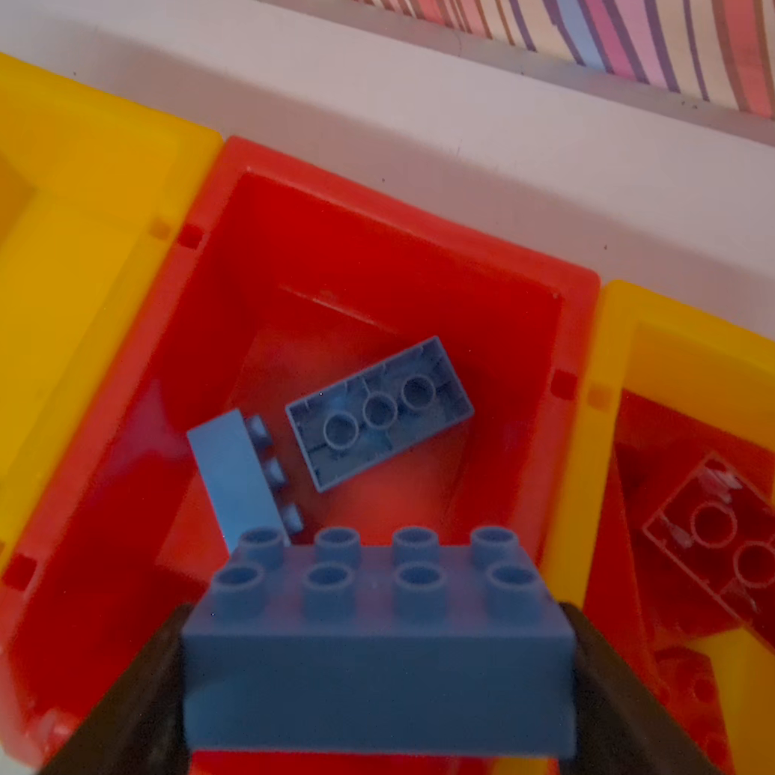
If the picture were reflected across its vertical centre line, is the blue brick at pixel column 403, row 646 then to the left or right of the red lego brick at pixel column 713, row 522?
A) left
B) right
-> B
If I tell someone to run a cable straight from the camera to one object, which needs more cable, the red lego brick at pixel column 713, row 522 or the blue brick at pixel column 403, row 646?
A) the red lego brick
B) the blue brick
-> A
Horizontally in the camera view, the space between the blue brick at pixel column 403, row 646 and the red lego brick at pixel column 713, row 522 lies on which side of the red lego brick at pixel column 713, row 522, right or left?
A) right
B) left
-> B
